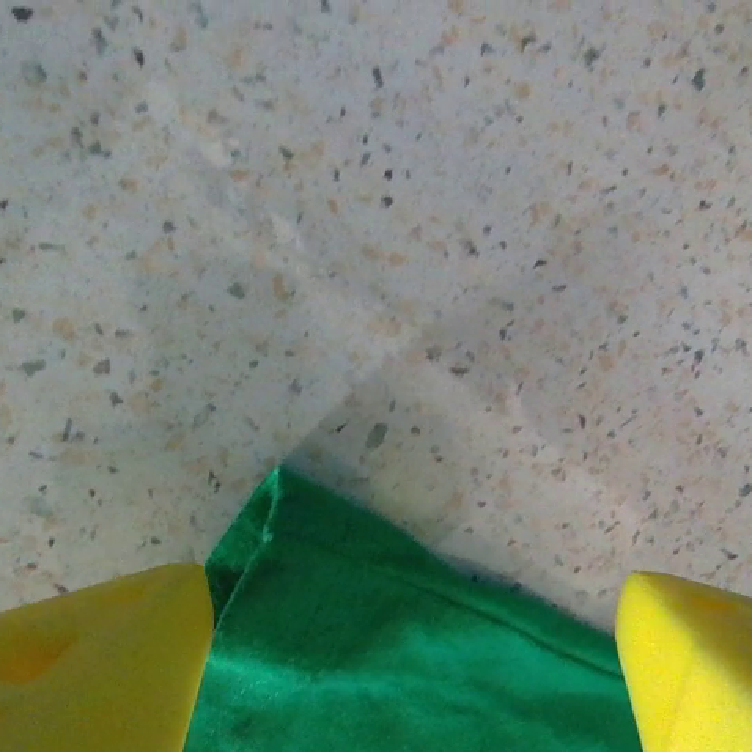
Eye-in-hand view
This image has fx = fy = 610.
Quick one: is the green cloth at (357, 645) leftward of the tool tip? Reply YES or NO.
YES
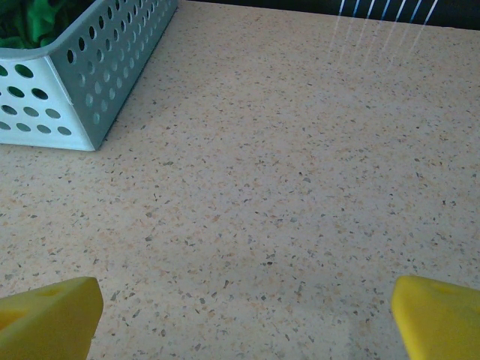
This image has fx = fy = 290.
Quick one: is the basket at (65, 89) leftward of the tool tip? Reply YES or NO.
YES
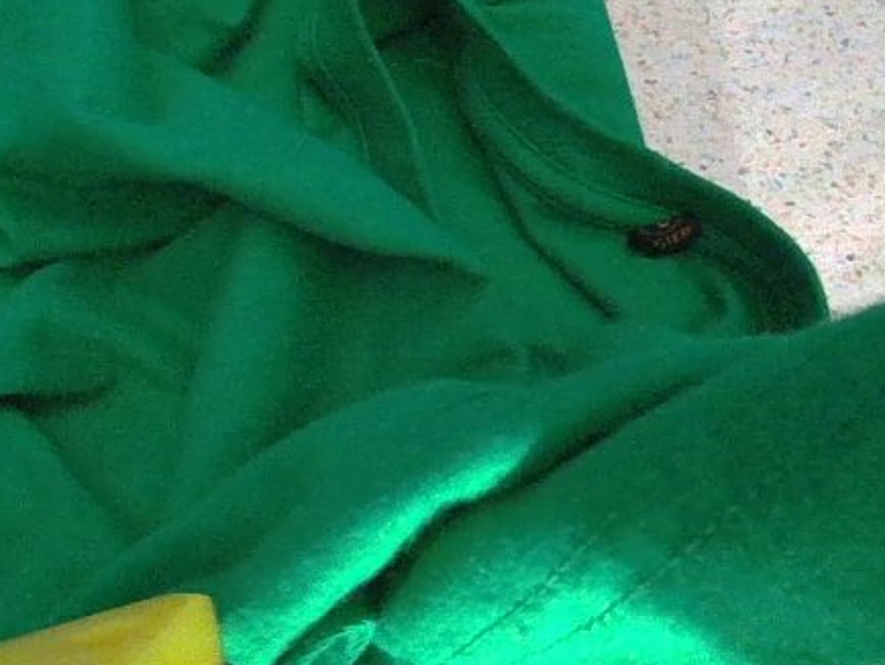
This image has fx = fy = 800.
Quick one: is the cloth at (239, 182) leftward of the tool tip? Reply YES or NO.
YES
